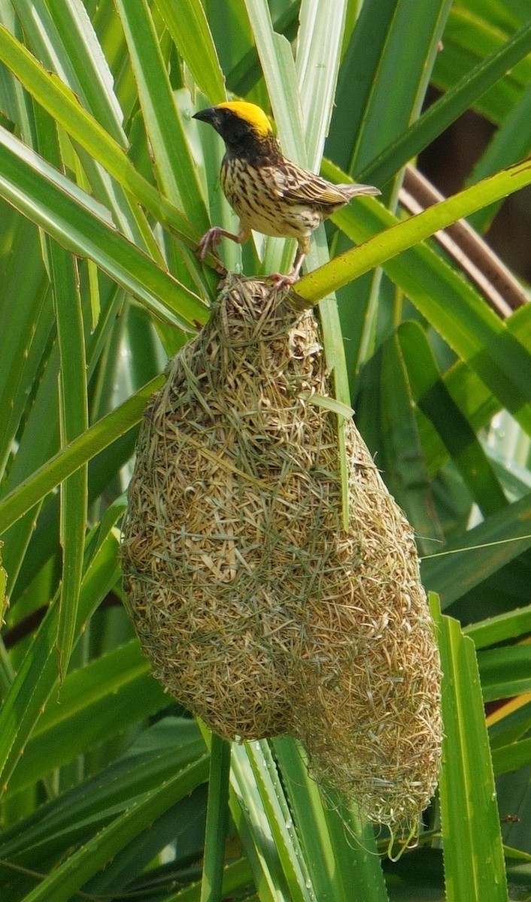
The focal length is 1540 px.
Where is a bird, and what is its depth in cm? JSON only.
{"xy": [269, 185], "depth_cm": 83.1}
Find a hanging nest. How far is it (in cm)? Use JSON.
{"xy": [281, 561], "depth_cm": 81.1}
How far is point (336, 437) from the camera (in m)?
0.813
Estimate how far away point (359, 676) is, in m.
0.830
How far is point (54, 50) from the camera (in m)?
0.824
